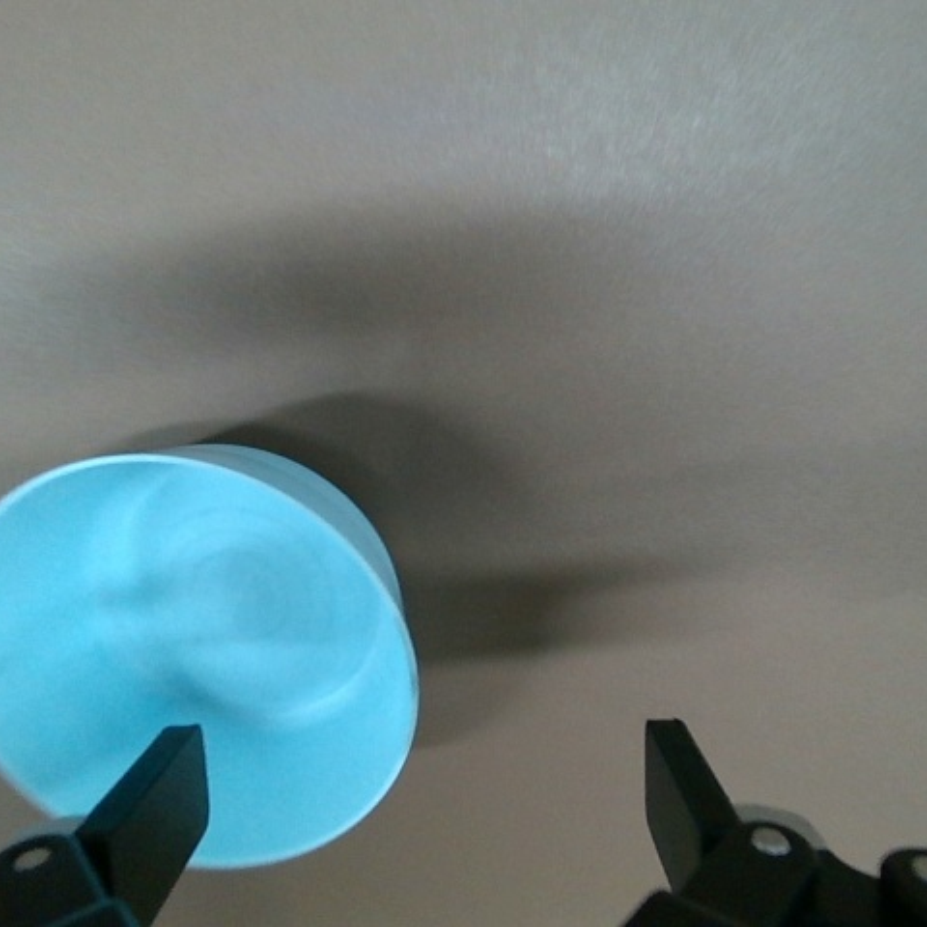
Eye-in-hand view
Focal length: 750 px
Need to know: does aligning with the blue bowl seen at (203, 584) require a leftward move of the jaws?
yes
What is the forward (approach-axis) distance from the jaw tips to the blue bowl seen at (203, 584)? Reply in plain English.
Only counting the approach direction, the blue bowl seen at (203, 584) is forward of the fingertip plane by 0.065 meters.
